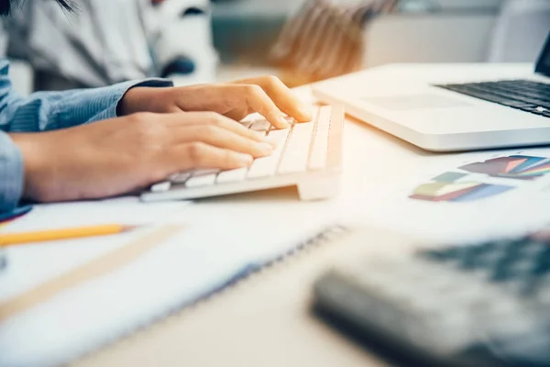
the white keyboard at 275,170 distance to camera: 59 cm
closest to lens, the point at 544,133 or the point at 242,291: The point at 242,291
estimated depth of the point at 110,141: 61 cm
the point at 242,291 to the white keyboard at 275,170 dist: 15 cm
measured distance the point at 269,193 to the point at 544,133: 25 cm
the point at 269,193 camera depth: 60 cm
